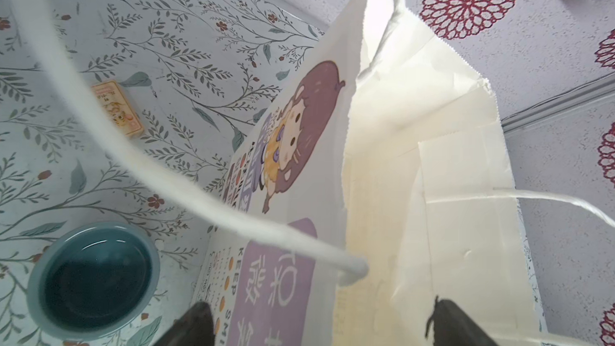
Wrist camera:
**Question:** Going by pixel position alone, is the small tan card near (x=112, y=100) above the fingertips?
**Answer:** Yes.

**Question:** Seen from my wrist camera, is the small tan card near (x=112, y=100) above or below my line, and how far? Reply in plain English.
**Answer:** The gripper's vertical error to the small tan card near (x=112, y=100), expressed in its own frame, is 0.6 centimeters up.

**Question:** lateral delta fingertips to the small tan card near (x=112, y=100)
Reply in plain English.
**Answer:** Compared with the fingertips, the small tan card near (x=112, y=100) sits off to the side by 21.9 centimeters left.

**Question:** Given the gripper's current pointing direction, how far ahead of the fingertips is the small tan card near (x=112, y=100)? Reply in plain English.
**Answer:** The fingertips would come level with the small tan card near (x=112, y=100) after a forward move of 22.7 centimeters.

